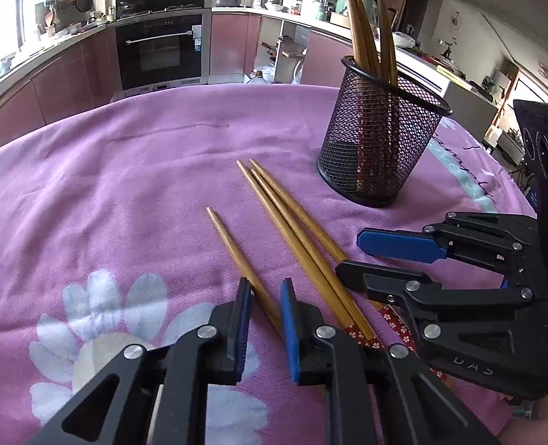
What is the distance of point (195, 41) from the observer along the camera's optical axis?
61.57 inches

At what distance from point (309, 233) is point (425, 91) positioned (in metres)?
0.155

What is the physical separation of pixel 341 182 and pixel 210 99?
0.556 feet

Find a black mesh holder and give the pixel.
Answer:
(379, 144)

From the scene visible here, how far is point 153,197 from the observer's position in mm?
152

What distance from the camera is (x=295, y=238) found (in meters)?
0.148

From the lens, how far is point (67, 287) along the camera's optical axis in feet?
0.330

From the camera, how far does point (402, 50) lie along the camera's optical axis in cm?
68.1

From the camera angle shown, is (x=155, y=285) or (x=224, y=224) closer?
(x=155, y=285)

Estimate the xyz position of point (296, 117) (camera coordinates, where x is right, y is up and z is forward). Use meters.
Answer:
(0.026, 0.115, 0.247)

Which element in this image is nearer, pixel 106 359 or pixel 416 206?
pixel 106 359

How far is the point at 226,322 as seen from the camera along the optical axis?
0.284ft

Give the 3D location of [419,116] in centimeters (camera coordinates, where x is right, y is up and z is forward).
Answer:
(9.0, 6.5, 11.8)

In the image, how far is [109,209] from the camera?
139mm

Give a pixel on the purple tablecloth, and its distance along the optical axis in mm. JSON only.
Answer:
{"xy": [124, 190], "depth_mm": 151}

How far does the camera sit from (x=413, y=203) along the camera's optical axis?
0.636ft

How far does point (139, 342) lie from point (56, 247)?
0.303ft

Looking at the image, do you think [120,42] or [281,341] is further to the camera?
[120,42]

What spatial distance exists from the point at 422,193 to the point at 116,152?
11.41 inches

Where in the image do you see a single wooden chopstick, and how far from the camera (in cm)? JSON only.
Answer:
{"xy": [236, 250], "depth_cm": 13.9}
